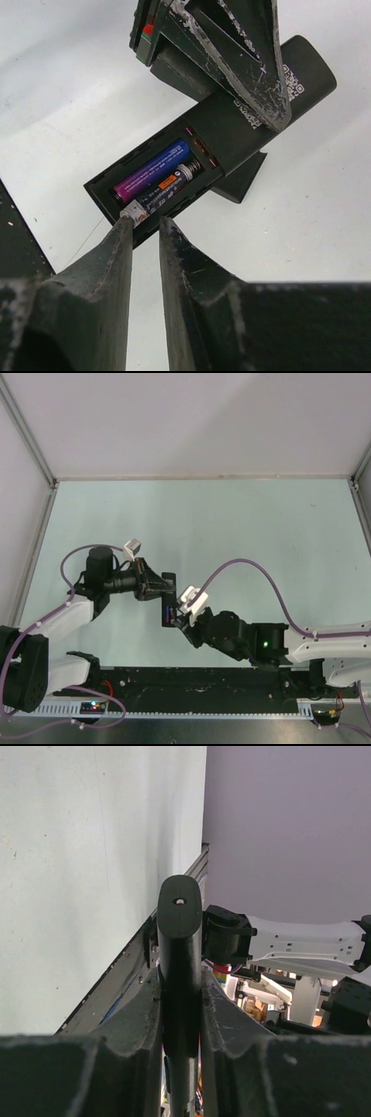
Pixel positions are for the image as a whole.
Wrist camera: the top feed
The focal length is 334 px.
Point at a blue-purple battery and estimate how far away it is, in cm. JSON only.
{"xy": [155, 164], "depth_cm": 16.6}
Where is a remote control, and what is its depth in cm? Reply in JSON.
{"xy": [237, 139], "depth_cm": 17.1}
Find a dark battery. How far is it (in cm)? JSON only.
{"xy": [167, 187], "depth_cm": 16.6}
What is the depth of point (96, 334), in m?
0.05
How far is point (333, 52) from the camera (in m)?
0.38
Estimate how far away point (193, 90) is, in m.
0.19
